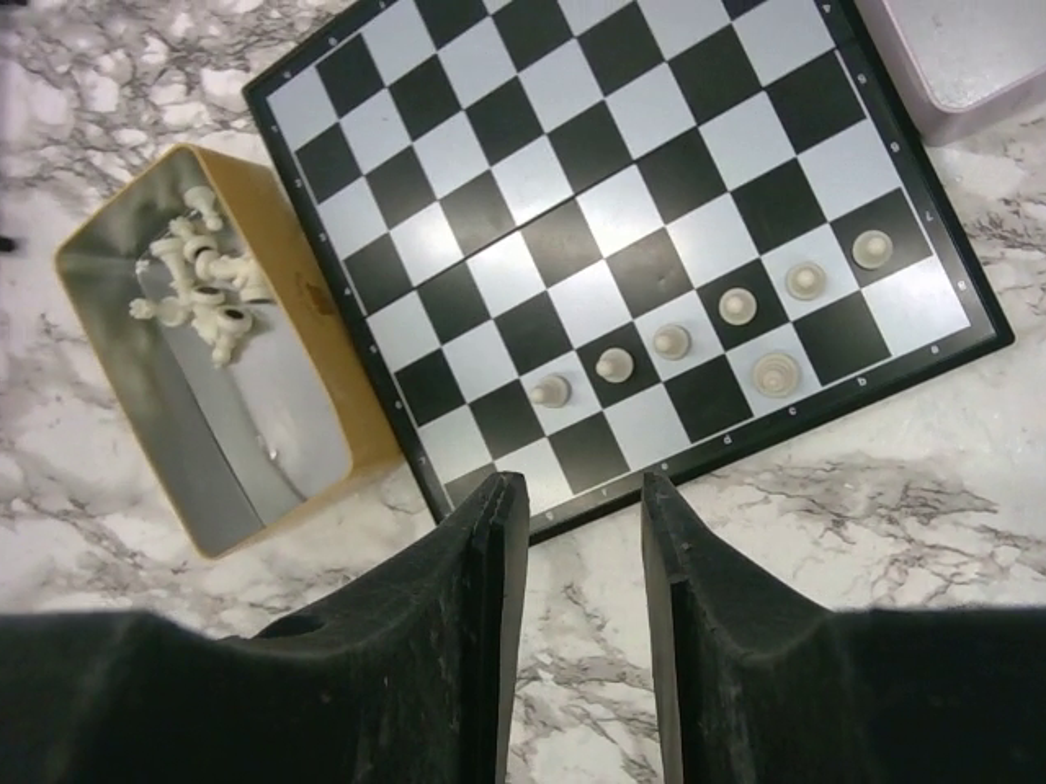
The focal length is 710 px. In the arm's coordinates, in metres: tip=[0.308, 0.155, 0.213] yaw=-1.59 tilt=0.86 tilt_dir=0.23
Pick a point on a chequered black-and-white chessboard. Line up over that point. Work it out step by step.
Chequered black-and-white chessboard: at (566, 164)
Going straight down, the gripper lands at: (708, 418)
Offset right in the picture ~ -0.065 m
Offset up in the picture ~ 0.118 m
Picture right, in the arm's axes = (cos(yaw), sin(yaw)) = (cos(-1.59), sin(-1.59)) = (-0.019, -1.000)
Picture up, in the arm's axes = (-sin(yaw), cos(yaw)) = (1.000, -0.019)
Move = offset right * picture right + offset up * picture up = -0.065 * (-0.019, -1.000) + 0.118 * (1.000, -0.019) = (0.119, 0.063) m
Goal = tip + move = (0.308, 0.155) + (0.119, 0.063) = (0.427, 0.218) m
Length of the move = sqrt(0.119**2 + 0.063**2) = 0.135 m
Lined up already (within 0.02 m)? 0.135 >= 0.02, so no
